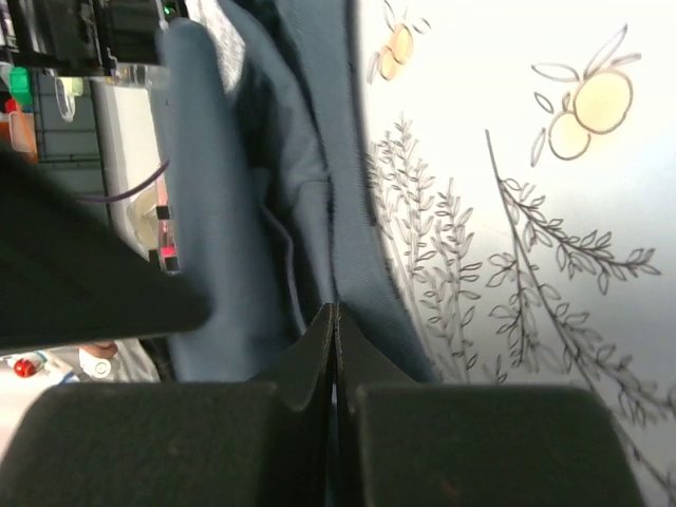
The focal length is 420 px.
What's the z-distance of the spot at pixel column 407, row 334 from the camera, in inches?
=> 5.0 in
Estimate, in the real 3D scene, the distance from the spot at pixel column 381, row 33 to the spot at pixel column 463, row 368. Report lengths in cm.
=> 9.7 cm
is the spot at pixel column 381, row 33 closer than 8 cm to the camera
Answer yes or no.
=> no
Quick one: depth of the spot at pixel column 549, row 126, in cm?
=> 7.8 cm
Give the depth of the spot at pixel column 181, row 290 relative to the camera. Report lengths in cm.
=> 14.0 cm
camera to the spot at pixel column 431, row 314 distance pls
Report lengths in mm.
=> 118 mm
